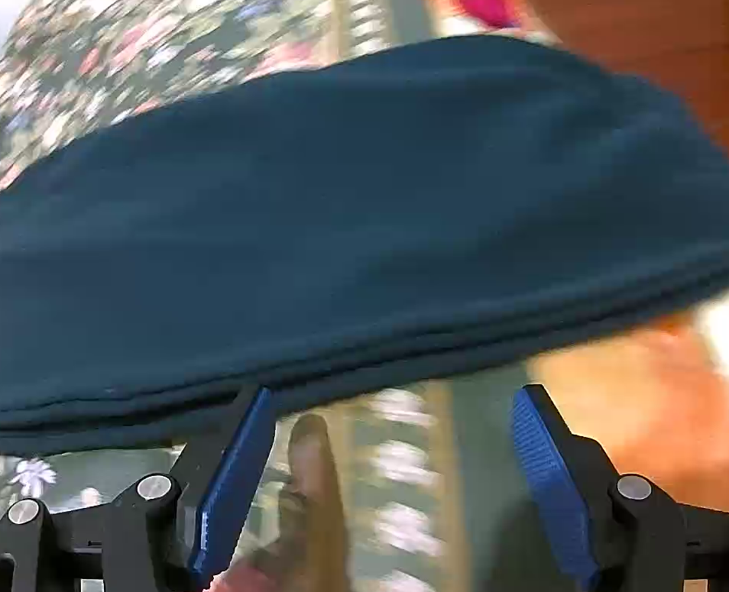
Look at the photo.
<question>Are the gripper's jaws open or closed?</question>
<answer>The gripper's jaws are open, with a gap between them.</answer>
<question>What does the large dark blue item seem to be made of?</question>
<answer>It seems to be made of soft fabric.</answer>
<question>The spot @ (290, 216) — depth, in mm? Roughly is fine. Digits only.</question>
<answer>173</answer>
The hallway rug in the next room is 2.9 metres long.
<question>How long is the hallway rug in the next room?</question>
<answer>The hallway rug is 2.9 metres long.</answer>
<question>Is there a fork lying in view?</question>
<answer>No, there is no fork in view.</answer>
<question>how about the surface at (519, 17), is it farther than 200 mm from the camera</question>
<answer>yep</answer>
